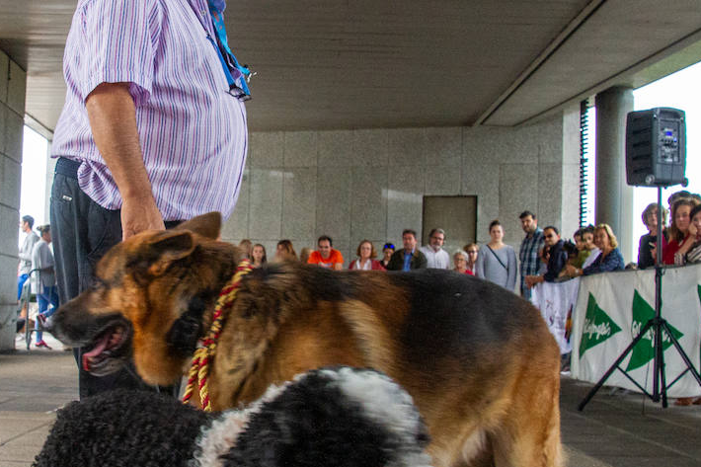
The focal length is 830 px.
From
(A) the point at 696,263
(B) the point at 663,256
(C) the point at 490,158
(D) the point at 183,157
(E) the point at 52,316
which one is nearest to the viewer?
(E) the point at 52,316

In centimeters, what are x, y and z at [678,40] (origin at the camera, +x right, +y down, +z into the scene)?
(546, -321, 1510)

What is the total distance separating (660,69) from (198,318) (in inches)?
684

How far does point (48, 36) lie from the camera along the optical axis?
14.2 metres

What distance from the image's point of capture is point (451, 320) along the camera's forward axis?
274cm

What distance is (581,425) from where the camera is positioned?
302 inches

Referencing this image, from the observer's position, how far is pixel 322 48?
15.7 m

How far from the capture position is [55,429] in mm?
2018

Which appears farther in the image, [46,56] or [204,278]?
[46,56]

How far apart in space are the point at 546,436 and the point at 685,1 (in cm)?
1161

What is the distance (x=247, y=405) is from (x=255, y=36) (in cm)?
1356

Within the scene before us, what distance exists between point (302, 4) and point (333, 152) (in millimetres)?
10591

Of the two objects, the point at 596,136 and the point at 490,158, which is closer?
the point at 596,136

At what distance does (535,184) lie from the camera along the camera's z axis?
23158mm

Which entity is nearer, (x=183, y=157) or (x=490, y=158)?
(x=183, y=157)

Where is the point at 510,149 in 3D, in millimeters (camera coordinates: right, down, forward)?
(4231, -2220, 23312)

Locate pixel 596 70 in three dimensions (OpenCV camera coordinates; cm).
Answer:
(471, -313, 1717)

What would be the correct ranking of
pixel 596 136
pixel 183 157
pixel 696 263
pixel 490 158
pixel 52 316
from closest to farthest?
pixel 52 316 < pixel 183 157 < pixel 696 263 < pixel 596 136 < pixel 490 158

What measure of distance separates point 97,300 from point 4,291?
45.7 feet

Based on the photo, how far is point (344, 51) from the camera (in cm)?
1589

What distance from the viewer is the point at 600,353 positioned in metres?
11.2

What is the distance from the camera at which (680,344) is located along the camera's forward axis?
8789 mm

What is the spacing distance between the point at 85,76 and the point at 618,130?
57.4 feet
